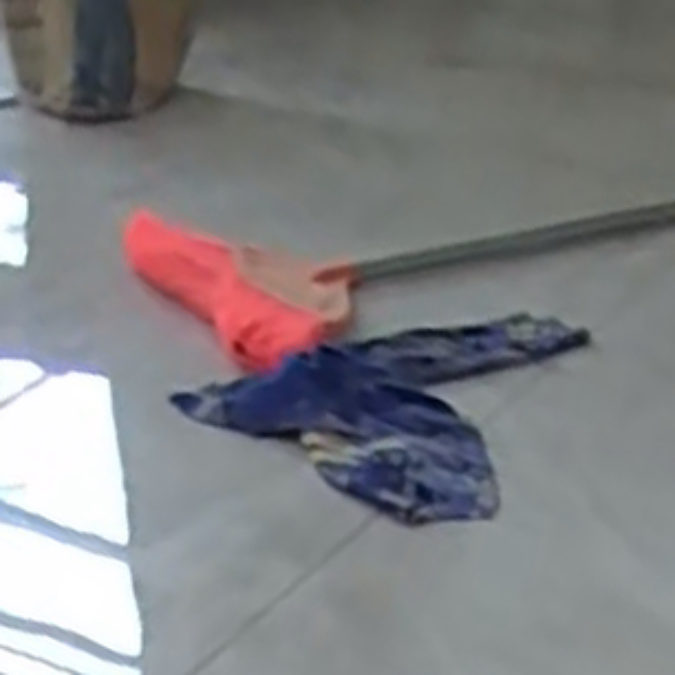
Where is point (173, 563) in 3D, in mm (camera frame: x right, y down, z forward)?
(-124, 171, 1189)

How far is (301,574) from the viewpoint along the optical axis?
3.639ft

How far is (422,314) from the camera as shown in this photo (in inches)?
59.83

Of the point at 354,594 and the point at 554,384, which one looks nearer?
the point at 354,594

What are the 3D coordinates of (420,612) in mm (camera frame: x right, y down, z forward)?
(58, 192, 1095)

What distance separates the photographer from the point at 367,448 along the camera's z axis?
1283 mm

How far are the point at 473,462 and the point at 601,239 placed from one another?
570 millimetres

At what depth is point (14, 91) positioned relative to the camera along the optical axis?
2.483 m

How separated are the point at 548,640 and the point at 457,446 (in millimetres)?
257

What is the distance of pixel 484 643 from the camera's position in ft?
3.459

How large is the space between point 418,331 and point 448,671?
0.514m

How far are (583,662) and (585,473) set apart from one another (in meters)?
0.255

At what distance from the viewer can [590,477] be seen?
1249 millimetres

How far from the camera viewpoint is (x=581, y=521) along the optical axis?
1190mm

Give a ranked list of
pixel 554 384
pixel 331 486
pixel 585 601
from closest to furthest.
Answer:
pixel 585 601 < pixel 331 486 < pixel 554 384

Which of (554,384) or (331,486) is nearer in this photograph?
(331,486)

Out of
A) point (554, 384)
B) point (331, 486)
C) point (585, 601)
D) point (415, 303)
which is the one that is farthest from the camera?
point (415, 303)

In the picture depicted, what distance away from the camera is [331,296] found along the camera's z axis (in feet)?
5.217

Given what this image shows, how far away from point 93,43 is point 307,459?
1.241 meters

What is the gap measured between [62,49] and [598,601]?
5.079ft

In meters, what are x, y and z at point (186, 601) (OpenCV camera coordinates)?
(-0.106, 0.186, 1.110)

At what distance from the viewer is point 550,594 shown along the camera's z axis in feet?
3.602
